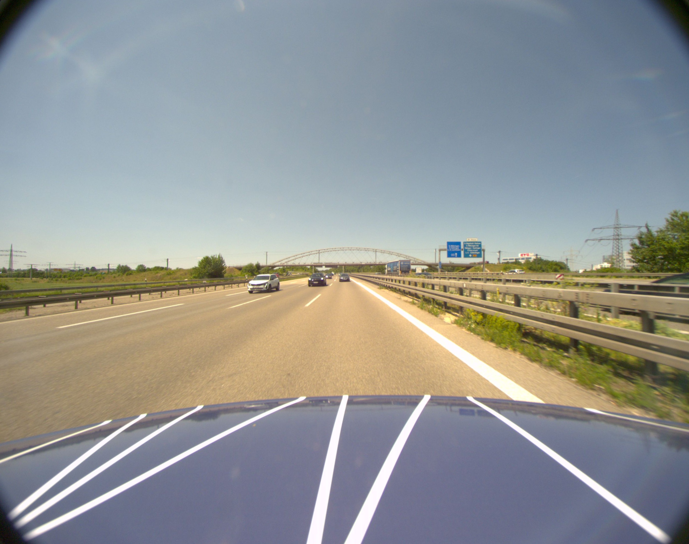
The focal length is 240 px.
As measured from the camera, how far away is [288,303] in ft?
45.3

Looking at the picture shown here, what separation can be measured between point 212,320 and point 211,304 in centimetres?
608

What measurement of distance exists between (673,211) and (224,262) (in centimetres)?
8164

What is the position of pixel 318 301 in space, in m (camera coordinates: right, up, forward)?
(-1.62, -1.56, 14.27)

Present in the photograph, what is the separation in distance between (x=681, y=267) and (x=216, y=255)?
271 ft

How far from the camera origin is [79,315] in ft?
38.6

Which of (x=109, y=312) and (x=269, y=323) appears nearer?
(x=269, y=323)

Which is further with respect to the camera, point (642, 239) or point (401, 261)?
point (401, 261)

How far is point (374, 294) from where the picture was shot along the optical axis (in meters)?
17.9

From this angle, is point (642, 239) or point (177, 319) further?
point (642, 239)

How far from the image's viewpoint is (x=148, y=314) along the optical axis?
11166mm

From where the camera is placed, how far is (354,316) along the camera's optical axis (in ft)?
30.0

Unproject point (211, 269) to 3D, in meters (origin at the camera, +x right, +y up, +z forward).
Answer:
(-33.88, 1.28, 60.87)

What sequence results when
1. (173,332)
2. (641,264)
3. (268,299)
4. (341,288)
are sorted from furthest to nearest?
1. (641,264)
2. (341,288)
3. (268,299)
4. (173,332)

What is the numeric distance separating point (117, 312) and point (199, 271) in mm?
53687

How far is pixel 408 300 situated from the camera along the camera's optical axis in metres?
13.8

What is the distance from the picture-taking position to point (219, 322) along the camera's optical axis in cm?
880

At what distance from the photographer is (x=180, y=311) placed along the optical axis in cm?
1173

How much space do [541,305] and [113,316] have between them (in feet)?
51.8

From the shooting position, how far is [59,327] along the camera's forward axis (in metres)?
8.83

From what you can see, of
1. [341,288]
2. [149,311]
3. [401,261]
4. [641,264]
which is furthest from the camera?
[401,261]

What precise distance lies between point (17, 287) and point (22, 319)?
2197 centimetres

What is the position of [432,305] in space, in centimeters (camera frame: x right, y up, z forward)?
(382, -135, 1065)
